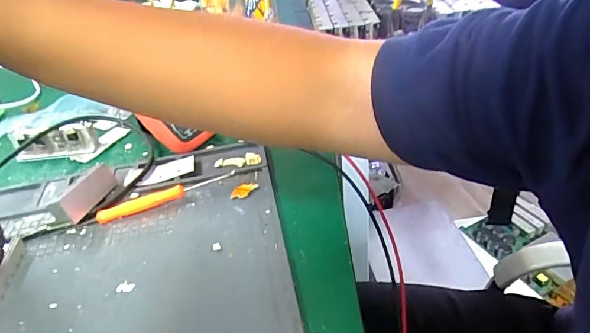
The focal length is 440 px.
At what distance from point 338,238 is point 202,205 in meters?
0.132

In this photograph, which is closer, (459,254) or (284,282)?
(284,282)

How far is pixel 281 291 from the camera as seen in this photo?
0.311 m

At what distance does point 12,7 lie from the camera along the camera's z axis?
23.0cm

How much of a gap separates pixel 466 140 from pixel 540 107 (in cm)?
4.5

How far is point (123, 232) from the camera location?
38.2 cm

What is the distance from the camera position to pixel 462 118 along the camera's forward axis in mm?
262

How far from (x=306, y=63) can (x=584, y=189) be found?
6.98 inches

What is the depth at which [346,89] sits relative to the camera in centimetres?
29.7

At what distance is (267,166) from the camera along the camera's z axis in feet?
1.404

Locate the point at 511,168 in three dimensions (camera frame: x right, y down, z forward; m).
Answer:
(0.135, 0.001, 0.273)

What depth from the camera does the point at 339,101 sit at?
0.297 meters

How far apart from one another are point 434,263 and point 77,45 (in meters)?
0.851

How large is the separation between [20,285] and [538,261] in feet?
1.781

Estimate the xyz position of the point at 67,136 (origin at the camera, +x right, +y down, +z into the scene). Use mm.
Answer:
(-248, -33, 479)

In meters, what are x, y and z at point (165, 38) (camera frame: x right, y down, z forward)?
(-0.076, -0.075, 0.257)

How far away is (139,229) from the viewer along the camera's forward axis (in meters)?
0.385

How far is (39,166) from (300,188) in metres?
0.309

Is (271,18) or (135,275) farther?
(271,18)

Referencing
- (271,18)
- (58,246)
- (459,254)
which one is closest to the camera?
(58,246)

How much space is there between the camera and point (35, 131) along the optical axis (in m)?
0.494

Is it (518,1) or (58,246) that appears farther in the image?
(518,1)

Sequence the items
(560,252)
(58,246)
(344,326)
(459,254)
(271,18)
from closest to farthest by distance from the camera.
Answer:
1. (344,326)
2. (58,246)
3. (560,252)
4. (271,18)
5. (459,254)
